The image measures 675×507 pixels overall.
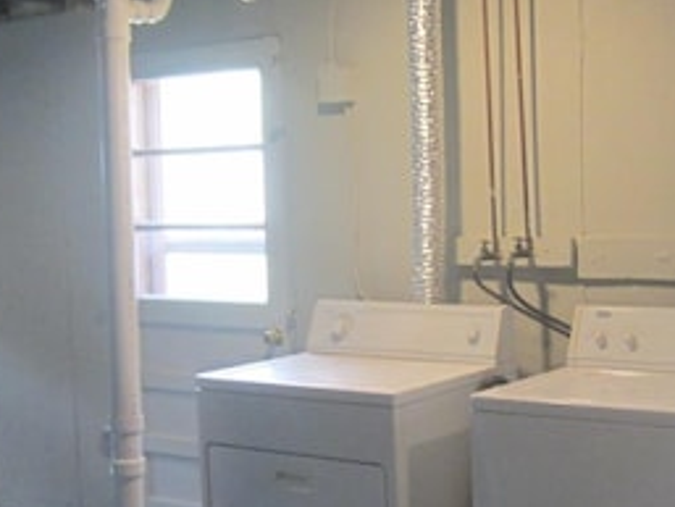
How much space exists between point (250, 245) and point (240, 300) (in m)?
0.21

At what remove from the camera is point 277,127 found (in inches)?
160

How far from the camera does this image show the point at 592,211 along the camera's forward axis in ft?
10.9

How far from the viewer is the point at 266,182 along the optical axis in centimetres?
410

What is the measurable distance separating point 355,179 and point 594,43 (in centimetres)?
96

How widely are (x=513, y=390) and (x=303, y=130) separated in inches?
62.9

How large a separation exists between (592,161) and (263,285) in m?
1.41

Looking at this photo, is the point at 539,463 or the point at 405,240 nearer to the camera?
the point at 539,463

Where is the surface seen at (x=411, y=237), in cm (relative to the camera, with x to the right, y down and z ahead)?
(25, -5, 372)

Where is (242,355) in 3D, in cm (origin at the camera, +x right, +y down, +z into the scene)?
(-35, 39, 426)

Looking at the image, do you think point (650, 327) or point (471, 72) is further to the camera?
point (471, 72)

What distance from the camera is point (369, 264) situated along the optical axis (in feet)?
12.6

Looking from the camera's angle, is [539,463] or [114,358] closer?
[539,463]

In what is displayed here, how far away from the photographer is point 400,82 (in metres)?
3.73

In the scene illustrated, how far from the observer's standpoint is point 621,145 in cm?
326

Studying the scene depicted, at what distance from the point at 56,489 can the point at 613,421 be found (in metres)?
3.09

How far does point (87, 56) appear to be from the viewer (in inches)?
181

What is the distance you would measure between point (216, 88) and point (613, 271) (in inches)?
69.7

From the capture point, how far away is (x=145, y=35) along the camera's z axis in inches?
175

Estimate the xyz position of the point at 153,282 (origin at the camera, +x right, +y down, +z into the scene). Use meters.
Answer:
(-0.73, 0.12, 4.58)

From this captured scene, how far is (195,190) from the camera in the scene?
4408 millimetres
